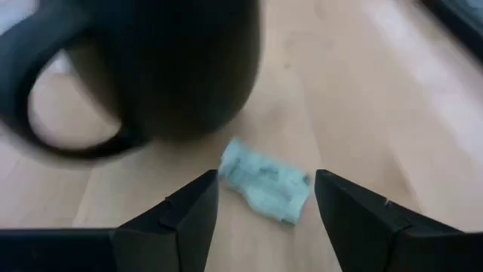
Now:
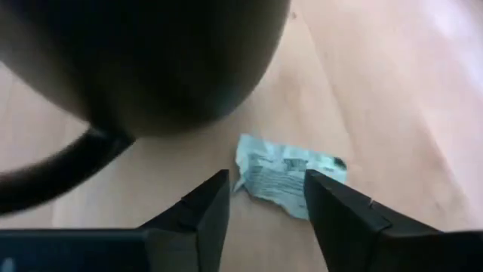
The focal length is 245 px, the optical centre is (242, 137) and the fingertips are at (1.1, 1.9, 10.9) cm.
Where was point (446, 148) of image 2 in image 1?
[409, 170]
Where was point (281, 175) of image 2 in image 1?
[261, 182]
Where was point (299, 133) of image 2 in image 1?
[279, 150]
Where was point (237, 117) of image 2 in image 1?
[230, 134]
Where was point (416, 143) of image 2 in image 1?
[380, 163]
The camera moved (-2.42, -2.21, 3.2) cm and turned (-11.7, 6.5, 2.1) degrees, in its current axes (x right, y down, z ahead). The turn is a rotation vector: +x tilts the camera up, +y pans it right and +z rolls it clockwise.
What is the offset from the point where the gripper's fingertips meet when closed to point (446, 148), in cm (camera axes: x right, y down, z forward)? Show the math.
Same point in image 1: (409, 170)
Lens distortion: small
Corrected for the turn = (409, 170) rotated by (11.7, -6.5, -2.1) degrees = (371, 114)
Shift in x = 371 - 446 = -75 px
Pixels from centre = 371 - 242 = 129 px
Depth = (focal length * move right - pixels from centre * move ahead) / shift = (245 * (-2.42) - 129 * 3.2) / (-75) = (-592.9 - 412.8) / (-75) = -1005.7 / (-75) = 13.4 cm
Right of the camera: about 11.3 cm
Down from the camera: about 0.6 cm
From the fingertips = (right, down, depth) - fingertips = (11.3, 0.6, 13.4) - (1.1, 1.9, 10.9) = (10.2, -1.3, 2.5) cm
Would closing now pinch that exact spot? no
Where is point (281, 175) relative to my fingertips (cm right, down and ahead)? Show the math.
Same point in image 1: (261, 182)
Lens distortion: small
Corrected for the turn = (261, 182) rotated by (11.7, -6.5, -2.1) degrees = (234, 131)
Shift in x = 234 - 281 = -47 px
Pixels from centre = 234 - 242 = -8 px
Depth = (focal length * move right - pixels from centre * move ahead) / shift = (245 * (-2.42) - (-8) * 3.2) / (-47) = (-592.9 - (-25.6)) / (-47) = -567.3 / (-47) = 12.1 cm
Right of the camera = (x - centre x) * depth / focal length = (281 - 242) * 12.1 / 245 = 1.9 cm
Down from the camera = (y - centre y) * depth / focal length = (175 - 137) * 12.1 / 245 = 1.9 cm
From the fingertips = (right, down, depth) - fingertips = (1.9, 1.9, 12.1) - (1.1, 1.9, 10.9) = (0.8, 0.0, 1.2) cm
Would closing now pinch that exact spot? maybe
